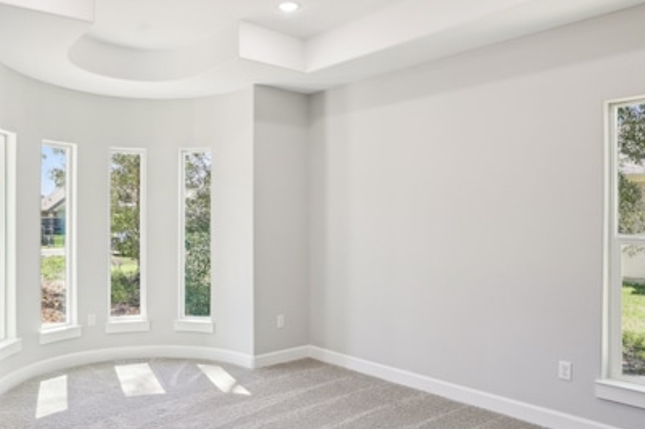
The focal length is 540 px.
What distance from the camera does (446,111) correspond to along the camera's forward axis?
4.29 meters

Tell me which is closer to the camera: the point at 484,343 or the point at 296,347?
the point at 484,343

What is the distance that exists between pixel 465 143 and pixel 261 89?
1.90 meters

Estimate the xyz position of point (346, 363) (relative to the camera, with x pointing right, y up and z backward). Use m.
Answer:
(0.21, -1.36, -4.96)

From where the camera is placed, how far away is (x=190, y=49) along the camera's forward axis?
14.9 ft

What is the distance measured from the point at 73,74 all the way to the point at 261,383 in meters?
2.96

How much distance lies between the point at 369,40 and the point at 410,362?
8.35 feet

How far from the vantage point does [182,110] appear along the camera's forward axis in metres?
5.29

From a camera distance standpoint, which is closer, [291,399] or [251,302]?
[291,399]

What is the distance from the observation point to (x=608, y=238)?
351 cm

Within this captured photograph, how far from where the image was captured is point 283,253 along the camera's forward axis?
514 cm

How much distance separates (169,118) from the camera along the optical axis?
527 centimetres

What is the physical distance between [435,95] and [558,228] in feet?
4.56

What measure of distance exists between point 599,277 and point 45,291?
4364 millimetres

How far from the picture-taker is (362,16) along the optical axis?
162 inches

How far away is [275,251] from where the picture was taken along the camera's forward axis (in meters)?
5.07

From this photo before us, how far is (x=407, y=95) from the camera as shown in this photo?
4.54 metres

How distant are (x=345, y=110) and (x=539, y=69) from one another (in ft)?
5.76

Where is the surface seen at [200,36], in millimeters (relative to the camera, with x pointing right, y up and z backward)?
(-1002, 1452, -4365)

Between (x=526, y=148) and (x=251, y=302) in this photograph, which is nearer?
(x=526, y=148)

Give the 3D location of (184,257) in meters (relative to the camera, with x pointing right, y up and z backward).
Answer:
(-1.39, -0.43, -5.31)
